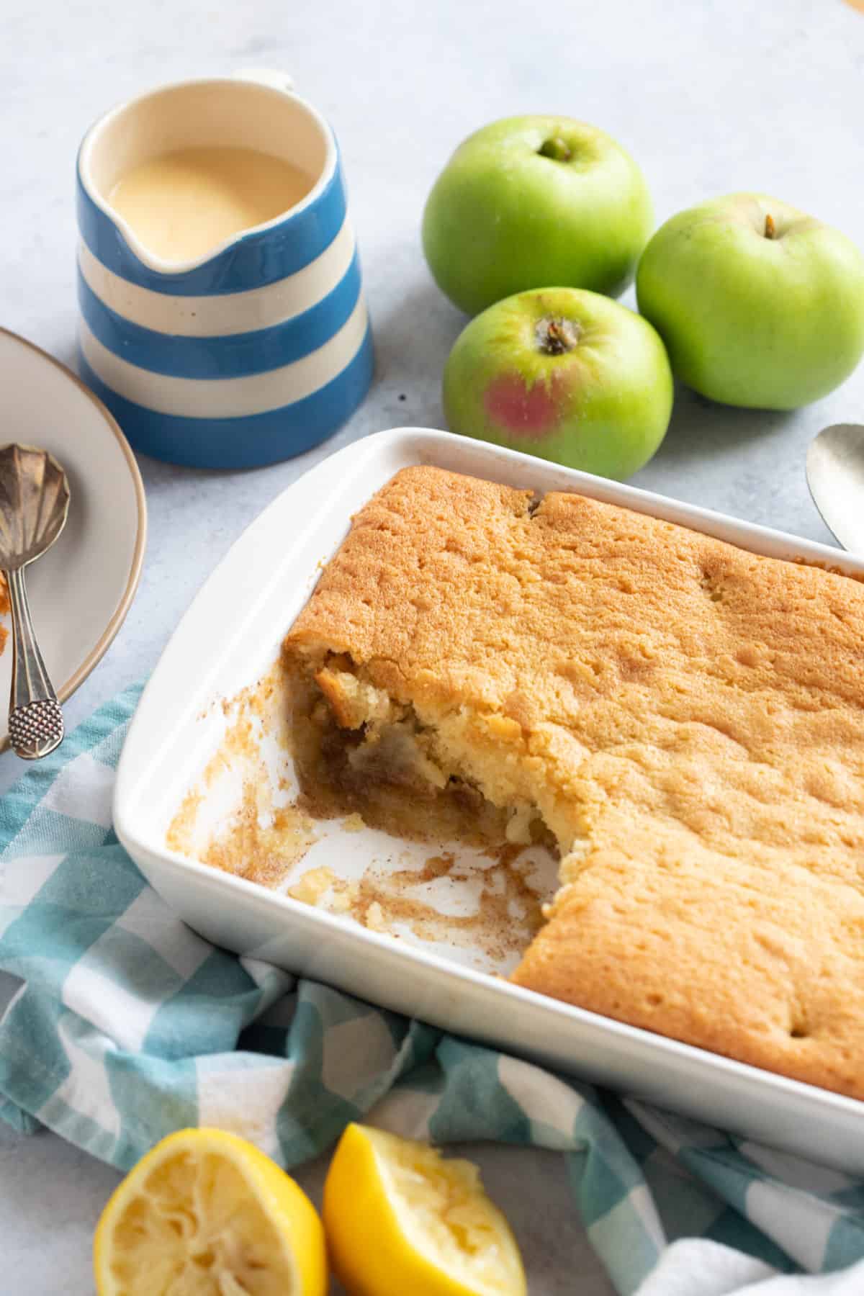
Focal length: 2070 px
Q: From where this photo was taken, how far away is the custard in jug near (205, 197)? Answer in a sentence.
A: The depth at the custard in jug near (205, 197) is 71.3 centimetres.
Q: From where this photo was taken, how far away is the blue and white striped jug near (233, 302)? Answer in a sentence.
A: The depth at the blue and white striped jug near (233, 302) is 67.6 centimetres.
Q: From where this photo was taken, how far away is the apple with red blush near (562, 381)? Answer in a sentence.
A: The depth at the apple with red blush near (562, 381) is 68.6 centimetres.
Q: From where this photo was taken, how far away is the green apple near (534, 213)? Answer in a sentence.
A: The depth at the green apple near (534, 213) is 72.5 centimetres.
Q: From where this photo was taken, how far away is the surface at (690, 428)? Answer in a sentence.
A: The depth at the surface at (690, 428) is 74.2 centimetres.
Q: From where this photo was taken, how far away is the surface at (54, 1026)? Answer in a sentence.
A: The depth at the surface at (54, 1026) is 57.6 centimetres.
